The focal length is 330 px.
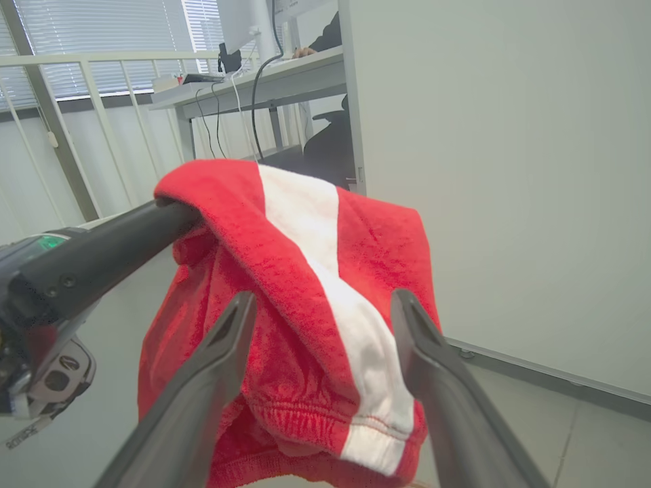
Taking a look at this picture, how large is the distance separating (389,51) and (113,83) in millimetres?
2083

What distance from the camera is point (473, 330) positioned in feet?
2.520

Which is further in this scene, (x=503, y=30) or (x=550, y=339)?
(x=550, y=339)

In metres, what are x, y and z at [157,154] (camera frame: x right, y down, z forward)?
(-1.154, -0.609, 2.273)

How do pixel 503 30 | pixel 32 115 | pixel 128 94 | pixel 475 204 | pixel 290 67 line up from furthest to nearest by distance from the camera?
pixel 128 94
pixel 32 115
pixel 290 67
pixel 475 204
pixel 503 30

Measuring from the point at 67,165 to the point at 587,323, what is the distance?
97.79 inches

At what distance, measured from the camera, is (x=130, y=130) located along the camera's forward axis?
2.133 metres

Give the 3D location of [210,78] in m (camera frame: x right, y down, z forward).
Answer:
(-0.396, -0.567, 1.141)

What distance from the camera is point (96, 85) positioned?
76.52 inches

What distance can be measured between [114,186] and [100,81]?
0.632 meters

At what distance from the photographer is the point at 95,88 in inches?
76.20

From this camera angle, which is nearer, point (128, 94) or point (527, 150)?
point (527, 150)

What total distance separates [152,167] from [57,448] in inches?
77.14

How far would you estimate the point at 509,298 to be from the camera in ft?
2.259

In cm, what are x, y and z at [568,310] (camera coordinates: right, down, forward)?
(45.1, 12.5, 62.6)

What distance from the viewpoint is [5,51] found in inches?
65.10

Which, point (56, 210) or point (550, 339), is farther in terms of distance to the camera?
point (56, 210)

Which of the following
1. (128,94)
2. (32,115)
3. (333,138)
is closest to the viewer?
(333,138)

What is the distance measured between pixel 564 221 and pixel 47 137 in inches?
96.39

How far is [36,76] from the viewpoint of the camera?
1767mm

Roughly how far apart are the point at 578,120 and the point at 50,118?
2.425 m

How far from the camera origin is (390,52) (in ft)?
2.160

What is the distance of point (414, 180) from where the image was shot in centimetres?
72.5
